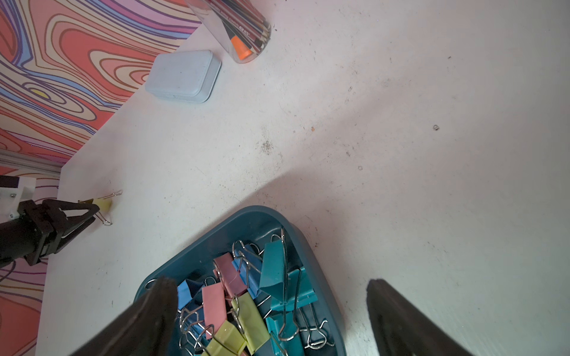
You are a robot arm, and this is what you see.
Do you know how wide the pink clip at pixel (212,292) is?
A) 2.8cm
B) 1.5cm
A
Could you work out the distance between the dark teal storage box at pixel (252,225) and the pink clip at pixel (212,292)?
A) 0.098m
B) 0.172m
A
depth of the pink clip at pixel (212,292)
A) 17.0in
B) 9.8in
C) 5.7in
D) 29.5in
B
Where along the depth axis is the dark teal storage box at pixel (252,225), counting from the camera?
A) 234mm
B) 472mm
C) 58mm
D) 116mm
A
